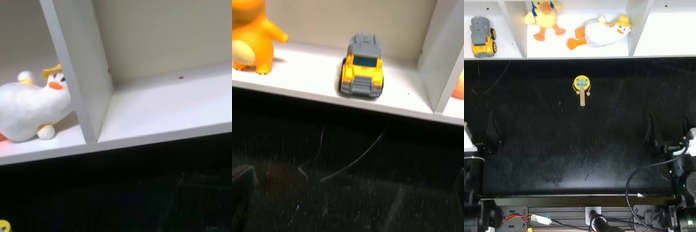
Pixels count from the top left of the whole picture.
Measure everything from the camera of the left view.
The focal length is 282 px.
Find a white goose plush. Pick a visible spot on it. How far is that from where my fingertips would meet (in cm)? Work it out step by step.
Where the fingertips would meet: pixel (117, 215), depth ~ 9.9 cm
White goose plush: pixel (26, 109), depth ~ 34.1 cm
Ahead = object depth - fingertip depth = 34.1 - 9.9 = 24.2 cm
Right of the fingertips ~ -11.1 cm
Down from the fingertips ~ -5.4 cm
Distance = sqrt(ahead**2 + right**2 + down**2) = sqrt(24.2**2 + (-11.1)**2 + (-5.4)**2) = 27.2 cm
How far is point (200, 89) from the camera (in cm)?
38.9
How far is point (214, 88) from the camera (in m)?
0.38
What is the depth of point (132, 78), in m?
0.49
